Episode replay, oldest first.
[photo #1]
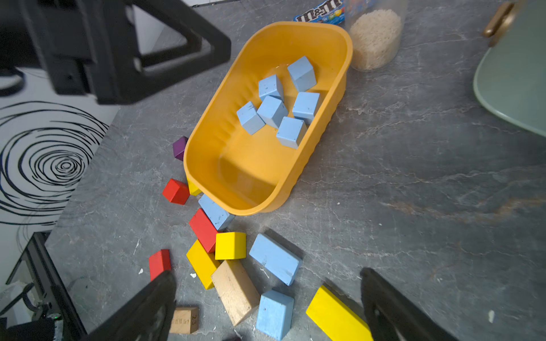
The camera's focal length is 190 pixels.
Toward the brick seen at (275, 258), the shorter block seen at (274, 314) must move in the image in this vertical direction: up.
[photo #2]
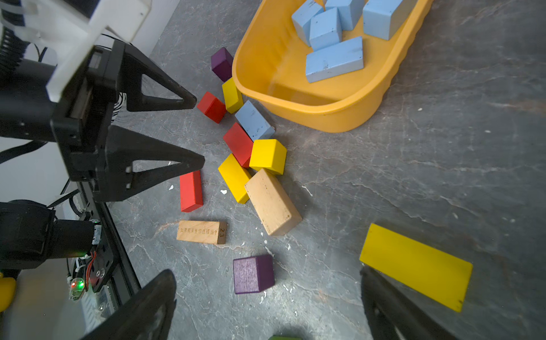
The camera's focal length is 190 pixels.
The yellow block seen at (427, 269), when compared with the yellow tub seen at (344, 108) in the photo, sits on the right.
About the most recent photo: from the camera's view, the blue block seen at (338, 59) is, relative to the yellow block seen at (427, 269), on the left.
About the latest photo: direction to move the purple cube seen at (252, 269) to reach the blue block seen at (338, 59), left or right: right
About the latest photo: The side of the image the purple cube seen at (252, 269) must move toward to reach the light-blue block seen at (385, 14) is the right.
